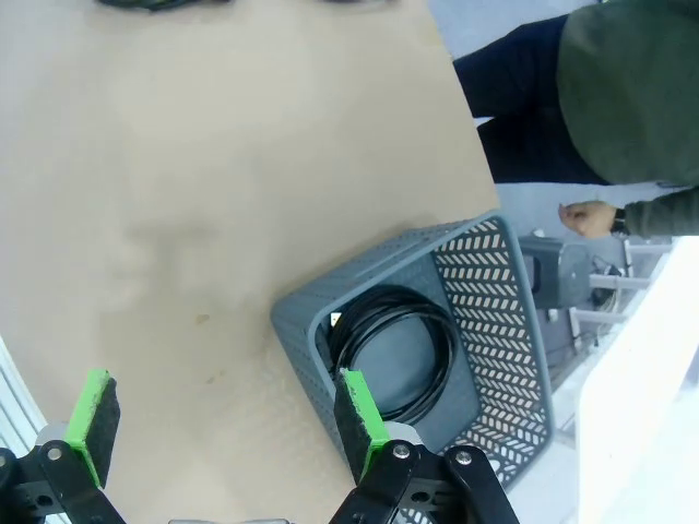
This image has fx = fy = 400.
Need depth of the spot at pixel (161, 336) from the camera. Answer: 36.0 cm
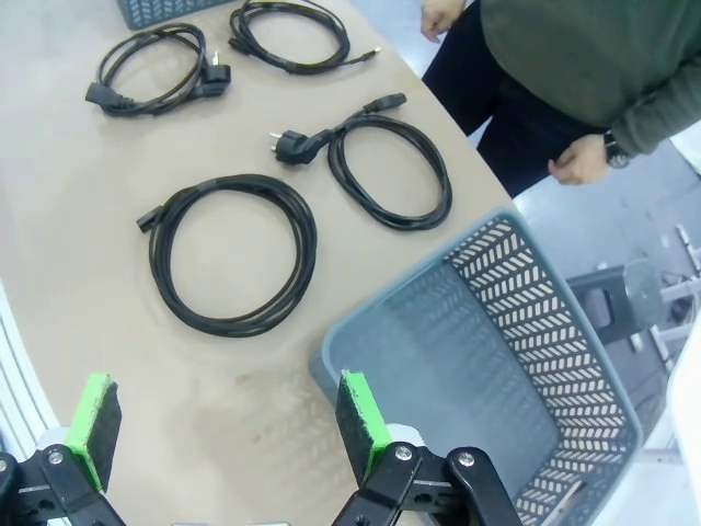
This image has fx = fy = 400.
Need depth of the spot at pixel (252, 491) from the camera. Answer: 36.1 cm
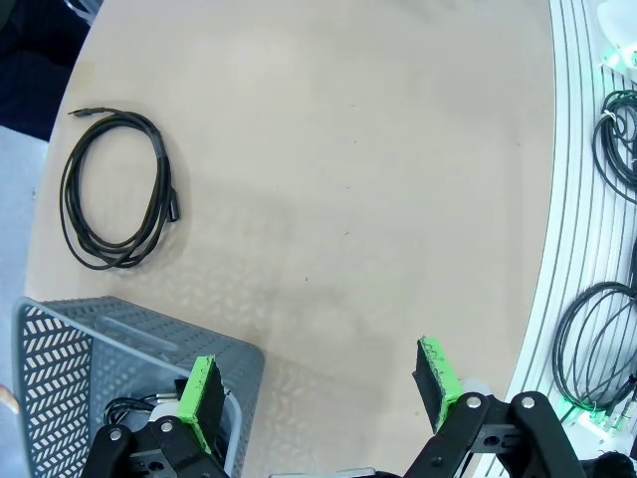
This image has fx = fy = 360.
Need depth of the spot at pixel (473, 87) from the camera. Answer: 32.8 cm
